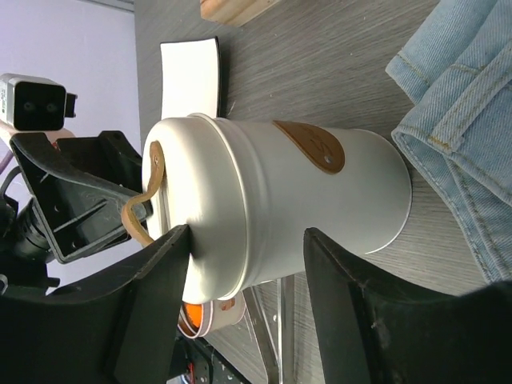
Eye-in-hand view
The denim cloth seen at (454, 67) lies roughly 5.2 in from the fingertips.
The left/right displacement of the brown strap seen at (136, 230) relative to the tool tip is 2.3 in left.
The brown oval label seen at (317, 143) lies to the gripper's right.
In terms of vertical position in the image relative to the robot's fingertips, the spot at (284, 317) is further down.
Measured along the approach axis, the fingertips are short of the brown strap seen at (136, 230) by 0.3 in.
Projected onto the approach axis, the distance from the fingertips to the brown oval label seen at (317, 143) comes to 2.5 in.
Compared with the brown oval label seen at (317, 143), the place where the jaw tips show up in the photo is lower.
